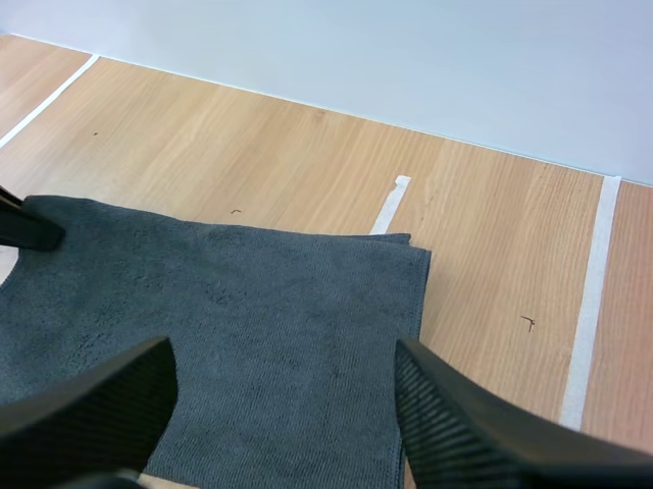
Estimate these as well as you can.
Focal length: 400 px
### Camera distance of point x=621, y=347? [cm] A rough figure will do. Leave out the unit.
26

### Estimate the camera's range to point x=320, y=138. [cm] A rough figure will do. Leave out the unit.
39

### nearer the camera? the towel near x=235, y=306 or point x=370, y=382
point x=370, y=382

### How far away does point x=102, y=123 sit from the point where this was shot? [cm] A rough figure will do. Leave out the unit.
45

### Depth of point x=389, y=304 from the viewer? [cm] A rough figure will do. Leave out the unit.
28

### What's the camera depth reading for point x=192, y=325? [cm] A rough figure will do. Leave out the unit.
30

